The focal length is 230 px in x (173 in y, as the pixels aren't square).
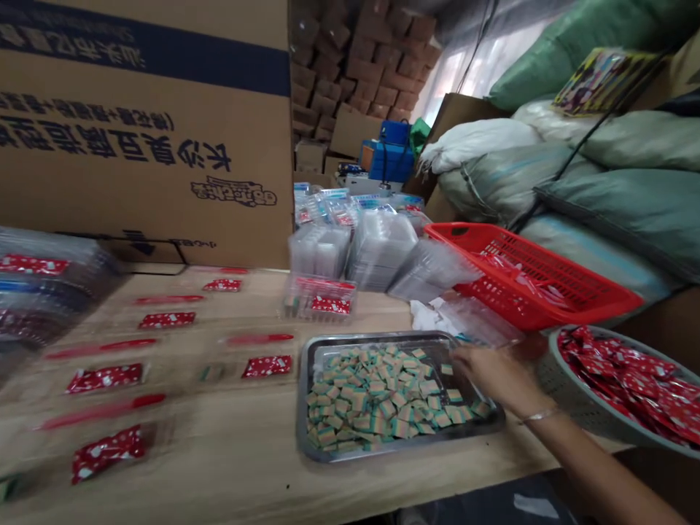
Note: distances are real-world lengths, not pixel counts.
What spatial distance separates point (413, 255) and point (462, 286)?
20.4cm

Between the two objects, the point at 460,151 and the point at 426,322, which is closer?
the point at 426,322

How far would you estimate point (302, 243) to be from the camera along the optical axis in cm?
47.7

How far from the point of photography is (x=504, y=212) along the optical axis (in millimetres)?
795

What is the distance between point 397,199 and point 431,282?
0.56 meters

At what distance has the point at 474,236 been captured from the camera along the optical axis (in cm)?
77.8

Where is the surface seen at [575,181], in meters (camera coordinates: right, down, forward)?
(0.634, -0.304, 0.625)

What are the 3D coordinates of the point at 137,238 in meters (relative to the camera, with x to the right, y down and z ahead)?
(-0.449, -0.067, 0.508)

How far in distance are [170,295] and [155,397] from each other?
0.806ft

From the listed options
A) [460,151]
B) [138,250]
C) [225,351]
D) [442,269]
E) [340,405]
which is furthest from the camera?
[460,151]

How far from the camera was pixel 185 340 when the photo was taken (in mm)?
411

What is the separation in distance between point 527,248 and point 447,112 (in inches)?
38.84

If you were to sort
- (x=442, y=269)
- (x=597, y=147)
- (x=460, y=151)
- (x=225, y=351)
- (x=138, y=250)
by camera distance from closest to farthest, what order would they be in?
(x=225, y=351), (x=442, y=269), (x=138, y=250), (x=597, y=147), (x=460, y=151)

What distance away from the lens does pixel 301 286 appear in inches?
19.18

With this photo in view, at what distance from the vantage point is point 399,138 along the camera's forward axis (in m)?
1.47

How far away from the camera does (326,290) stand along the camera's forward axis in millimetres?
482

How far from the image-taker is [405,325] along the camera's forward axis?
1.768ft

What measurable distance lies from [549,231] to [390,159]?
45.24 inches

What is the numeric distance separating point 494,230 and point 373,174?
1105 millimetres

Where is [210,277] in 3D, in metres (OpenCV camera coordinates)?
(-0.326, 0.045, 0.556)

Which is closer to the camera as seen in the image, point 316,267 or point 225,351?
point 225,351

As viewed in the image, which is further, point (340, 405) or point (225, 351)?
point (225, 351)

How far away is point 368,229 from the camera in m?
0.47
